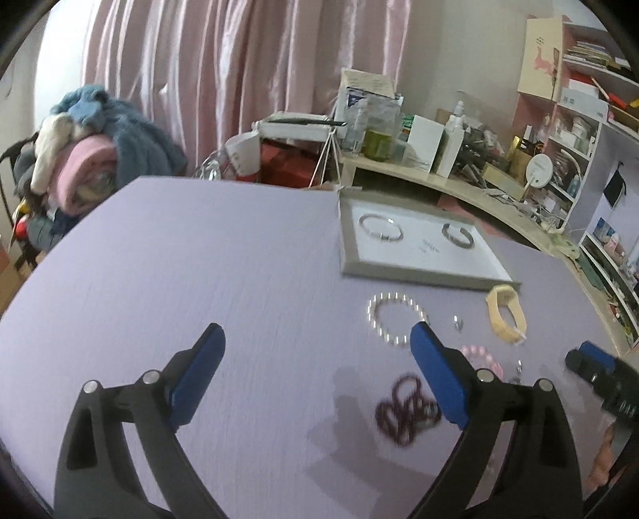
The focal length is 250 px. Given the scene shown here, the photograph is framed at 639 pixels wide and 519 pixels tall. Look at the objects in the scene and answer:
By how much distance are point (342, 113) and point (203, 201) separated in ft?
1.931

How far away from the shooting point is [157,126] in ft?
2.649

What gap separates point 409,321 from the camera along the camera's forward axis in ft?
0.804

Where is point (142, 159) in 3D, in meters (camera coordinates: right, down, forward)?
(-0.640, -0.372, 0.668)

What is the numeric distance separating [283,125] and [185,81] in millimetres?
640

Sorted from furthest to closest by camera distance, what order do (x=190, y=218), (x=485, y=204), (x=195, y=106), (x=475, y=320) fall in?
(x=195, y=106) > (x=485, y=204) > (x=190, y=218) > (x=475, y=320)

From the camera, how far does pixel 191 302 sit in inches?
8.78

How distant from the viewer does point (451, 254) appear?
361mm

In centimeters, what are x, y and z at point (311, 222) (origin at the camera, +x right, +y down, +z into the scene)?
(-1.1, -5.8, 36.6)

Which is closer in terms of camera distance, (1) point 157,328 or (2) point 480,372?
(2) point 480,372

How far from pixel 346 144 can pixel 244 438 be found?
77.6 cm

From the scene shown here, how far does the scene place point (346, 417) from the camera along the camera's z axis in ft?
0.533

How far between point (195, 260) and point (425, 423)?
0.295 meters

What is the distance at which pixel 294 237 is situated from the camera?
0.330 metres

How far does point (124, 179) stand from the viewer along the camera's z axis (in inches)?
24.61

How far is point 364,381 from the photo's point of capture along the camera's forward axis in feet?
0.622

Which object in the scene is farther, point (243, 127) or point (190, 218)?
point (243, 127)
